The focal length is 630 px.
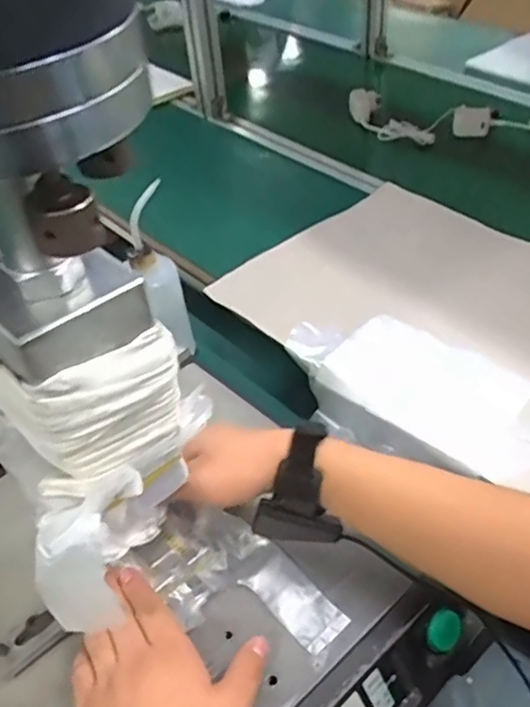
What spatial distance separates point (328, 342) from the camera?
0.725 metres

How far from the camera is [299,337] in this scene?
2.429 feet

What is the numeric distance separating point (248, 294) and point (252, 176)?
0.399 m

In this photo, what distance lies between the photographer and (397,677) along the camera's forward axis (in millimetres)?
470

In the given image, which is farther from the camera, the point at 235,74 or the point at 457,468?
the point at 235,74

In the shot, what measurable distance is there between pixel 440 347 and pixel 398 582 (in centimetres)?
28.3

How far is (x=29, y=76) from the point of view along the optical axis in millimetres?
259

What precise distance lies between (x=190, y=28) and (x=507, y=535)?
106.9 centimetres

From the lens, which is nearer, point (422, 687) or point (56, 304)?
point (56, 304)

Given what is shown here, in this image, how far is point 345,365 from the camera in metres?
0.685

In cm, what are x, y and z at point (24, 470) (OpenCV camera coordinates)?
(-14.6, 7.2, 38.7)

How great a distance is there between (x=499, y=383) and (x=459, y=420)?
60 millimetres

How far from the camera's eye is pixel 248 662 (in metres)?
0.413

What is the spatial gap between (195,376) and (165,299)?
13.4cm

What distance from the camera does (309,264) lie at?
0.842m

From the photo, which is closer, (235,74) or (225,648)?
(225,648)

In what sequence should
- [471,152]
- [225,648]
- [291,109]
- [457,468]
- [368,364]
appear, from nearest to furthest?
[225,648] < [457,468] < [368,364] < [471,152] < [291,109]

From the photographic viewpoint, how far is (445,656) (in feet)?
1.617

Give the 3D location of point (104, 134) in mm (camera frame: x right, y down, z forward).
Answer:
(-69, -93, 290)

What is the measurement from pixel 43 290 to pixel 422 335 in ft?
1.505

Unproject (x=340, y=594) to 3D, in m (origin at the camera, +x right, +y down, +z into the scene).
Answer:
(0.061, 0.197, 0.489)

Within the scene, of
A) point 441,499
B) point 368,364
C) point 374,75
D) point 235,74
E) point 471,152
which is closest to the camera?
point 441,499

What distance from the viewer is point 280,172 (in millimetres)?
1131
